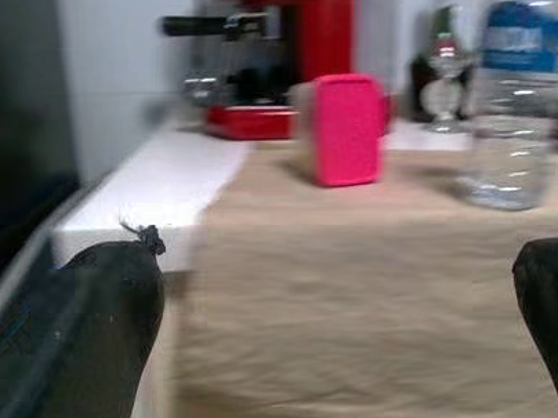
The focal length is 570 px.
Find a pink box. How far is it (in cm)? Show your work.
Position in the image: (348, 119)
Edges: (347, 75), (347, 185)
Size in the image = 185 - 75 = 110 px
Actual size ~ 9.0 cm
Distance = focal length * actual size / size in the image = 570 * 9.0 / 110 = 46.6 cm
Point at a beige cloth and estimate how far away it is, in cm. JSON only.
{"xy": [358, 305], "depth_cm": 40.2}
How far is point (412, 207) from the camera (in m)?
0.417
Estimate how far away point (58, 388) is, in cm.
6.2
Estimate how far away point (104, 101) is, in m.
0.881
